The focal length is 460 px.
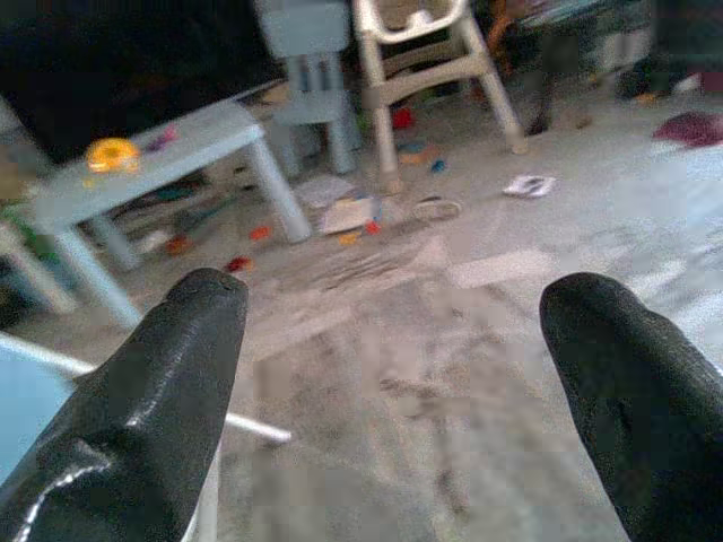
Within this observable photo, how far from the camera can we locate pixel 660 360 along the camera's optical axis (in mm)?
68

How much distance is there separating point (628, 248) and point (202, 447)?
1.349 m

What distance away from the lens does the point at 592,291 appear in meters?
0.085

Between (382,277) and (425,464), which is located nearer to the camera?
(425,464)

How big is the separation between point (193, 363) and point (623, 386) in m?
0.069

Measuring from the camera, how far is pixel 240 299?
0.098m

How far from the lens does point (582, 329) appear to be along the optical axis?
0.087 m

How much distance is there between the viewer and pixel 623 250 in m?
1.217

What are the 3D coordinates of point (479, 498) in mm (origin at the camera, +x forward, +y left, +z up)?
(847, -206, -413)

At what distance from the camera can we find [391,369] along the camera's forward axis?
111.2 centimetres

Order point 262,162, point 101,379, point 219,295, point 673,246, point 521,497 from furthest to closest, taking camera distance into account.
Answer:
point 262,162 → point 673,246 → point 521,497 → point 219,295 → point 101,379

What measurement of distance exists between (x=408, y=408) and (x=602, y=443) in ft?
3.213

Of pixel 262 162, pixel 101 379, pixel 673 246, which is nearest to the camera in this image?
pixel 101 379

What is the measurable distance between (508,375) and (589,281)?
0.993 metres

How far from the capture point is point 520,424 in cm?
92.9

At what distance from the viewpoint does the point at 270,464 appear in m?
1.003

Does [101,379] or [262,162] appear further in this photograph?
[262,162]

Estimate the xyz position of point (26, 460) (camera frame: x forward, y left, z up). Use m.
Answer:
(0.056, 0.041, -0.023)

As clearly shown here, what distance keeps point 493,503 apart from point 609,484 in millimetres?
869

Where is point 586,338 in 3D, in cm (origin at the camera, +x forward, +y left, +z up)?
(8.5, -4.1, -1.2)

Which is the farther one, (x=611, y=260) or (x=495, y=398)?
(x=611, y=260)

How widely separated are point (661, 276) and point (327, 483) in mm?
920

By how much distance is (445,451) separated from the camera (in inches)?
36.51
